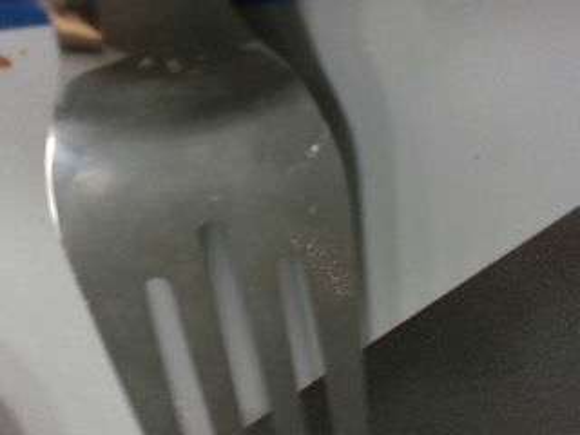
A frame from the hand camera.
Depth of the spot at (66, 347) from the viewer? I'd estimate 4.0 inches.
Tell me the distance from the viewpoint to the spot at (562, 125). Estimated at 3.6 inches.
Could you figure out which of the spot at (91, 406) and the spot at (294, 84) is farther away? The spot at (91, 406) is the farther one.
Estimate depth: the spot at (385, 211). It's about 3.8 inches away.
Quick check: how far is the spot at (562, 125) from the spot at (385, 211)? About 1.3 inches.
